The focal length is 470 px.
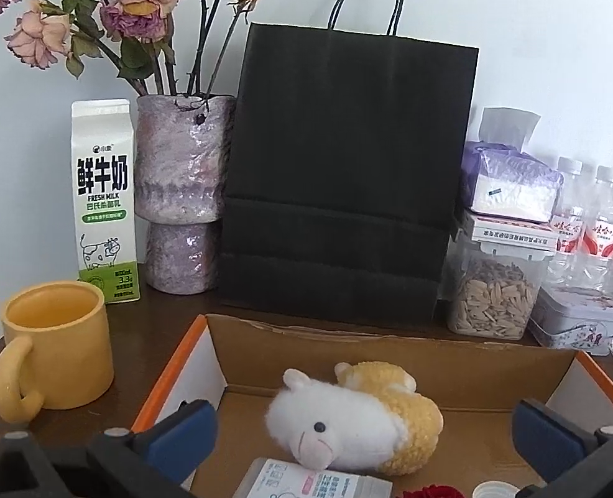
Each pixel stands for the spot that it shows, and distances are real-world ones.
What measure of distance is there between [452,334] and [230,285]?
272 millimetres

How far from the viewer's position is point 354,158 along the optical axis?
19.42 inches

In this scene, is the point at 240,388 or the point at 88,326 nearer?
the point at 88,326

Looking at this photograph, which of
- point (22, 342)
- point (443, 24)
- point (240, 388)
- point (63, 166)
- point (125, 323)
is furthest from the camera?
point (63, 166)

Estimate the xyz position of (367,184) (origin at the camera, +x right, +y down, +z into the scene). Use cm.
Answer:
(6.5, -7.0, 49.7)

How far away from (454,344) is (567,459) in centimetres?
27.3

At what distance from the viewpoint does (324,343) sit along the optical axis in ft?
1.197

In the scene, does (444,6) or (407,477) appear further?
(444,6)

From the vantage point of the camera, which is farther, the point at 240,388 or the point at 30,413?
the point at 240,388

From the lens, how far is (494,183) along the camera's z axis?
1.479 ft

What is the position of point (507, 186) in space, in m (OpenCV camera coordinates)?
(0.208, -0.069, 0.451)

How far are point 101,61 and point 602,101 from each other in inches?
28.15

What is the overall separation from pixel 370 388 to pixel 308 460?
0.080 metres

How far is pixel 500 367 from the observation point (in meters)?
0.361

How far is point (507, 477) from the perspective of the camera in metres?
0.293

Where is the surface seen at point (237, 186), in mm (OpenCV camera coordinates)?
(-79, -71, 520)

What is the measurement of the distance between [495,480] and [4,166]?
82.8 centimetres

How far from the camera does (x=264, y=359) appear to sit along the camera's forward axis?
14.67 inches

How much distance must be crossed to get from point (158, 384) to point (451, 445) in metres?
0.228

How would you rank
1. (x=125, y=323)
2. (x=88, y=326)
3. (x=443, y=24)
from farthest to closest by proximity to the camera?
(x=443, y=24) → (x=125, y=323) → (x=88, y=326)

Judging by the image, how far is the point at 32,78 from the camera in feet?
2.041

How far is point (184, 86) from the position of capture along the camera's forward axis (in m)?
0.523

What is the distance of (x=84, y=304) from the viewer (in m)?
0.383
